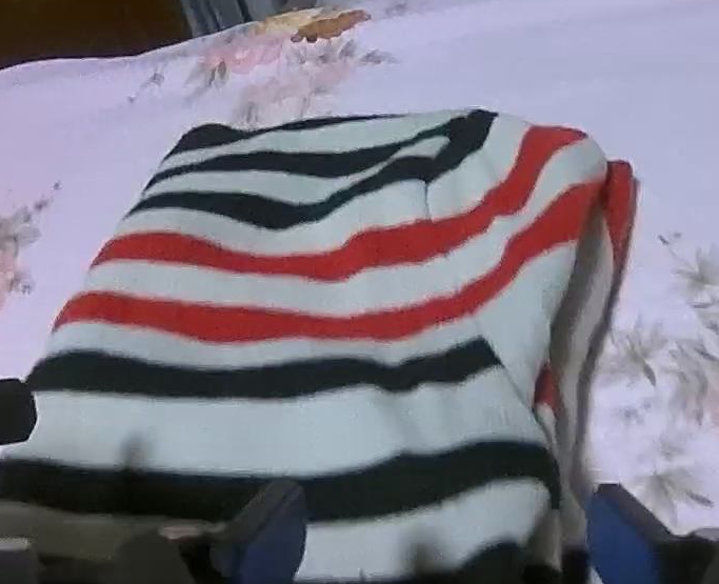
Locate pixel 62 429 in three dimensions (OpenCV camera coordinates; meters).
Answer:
(-0.110, 0.050, 0.273)

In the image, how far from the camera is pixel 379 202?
0.32 meters

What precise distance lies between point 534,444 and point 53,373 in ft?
0.62

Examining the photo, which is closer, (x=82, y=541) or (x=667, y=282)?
(x=82, y=541)

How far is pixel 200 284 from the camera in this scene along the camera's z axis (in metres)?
0.31

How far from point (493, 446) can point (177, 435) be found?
111 millimetres

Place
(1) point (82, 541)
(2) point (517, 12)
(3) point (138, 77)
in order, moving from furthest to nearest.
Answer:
(3) point (138, 77)
(2) point (517, 12)
(1) point (82, 541)

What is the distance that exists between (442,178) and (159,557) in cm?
25.0

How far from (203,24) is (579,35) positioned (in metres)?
1.63

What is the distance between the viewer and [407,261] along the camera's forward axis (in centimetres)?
29.3

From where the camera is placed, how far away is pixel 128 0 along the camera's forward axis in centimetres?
203.3

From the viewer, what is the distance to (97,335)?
0.982 feet

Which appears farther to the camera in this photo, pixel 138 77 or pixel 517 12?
pixel 138 77

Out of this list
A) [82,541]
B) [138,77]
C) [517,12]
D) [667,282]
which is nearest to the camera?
[82,541]

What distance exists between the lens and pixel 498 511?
0.20 metres

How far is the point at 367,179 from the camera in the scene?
0.34 meters

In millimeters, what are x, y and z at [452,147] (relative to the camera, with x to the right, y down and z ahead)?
(39, -62, 332)

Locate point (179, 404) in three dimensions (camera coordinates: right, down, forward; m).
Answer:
(-0.063, 0.039, 0.269)

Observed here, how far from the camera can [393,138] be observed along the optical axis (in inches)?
14.28

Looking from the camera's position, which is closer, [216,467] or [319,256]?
[216,467]

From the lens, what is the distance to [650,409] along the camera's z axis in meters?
0.26

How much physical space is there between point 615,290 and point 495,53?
222mm

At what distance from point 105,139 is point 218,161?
0.21 metres
